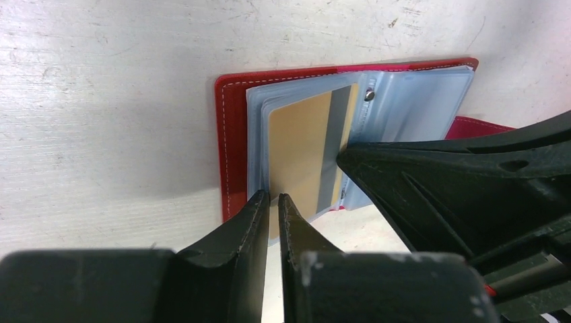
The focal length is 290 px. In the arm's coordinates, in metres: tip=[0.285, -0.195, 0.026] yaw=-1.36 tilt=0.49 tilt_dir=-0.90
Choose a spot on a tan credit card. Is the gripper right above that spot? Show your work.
Tan credit card: at (308, 124)
Going straight down, the gripper lands at: (261, 177)
Offset right in the image ~ 0.022 m
Offset up in the image ~ 0.033 m
Image right, in the arm's axes = (cos(yaw), sin(yaw)) = (cos(-1.36), sin(-1.36)) = (0.209, -0.978)
Image up, in the arm's axes = (-sin(yaw), cos(yaw)) = (0.978, 0.209)
Move = offset right * image right + offset up * image up = 0.022 * (0.209, -0.978) + 0.033 * (0.978, 0.209) = (0.037, -0.015) m
Target = tip + move = (0.285, -0.195) + (0.037, -0.015) = (0.322, -0.210) m
Distance to move = sqrt(0.037**2 + (-0.015)**2) = 0.040 m
Lined up (within 0.02 m)? 0.040 >= 0.02, so no
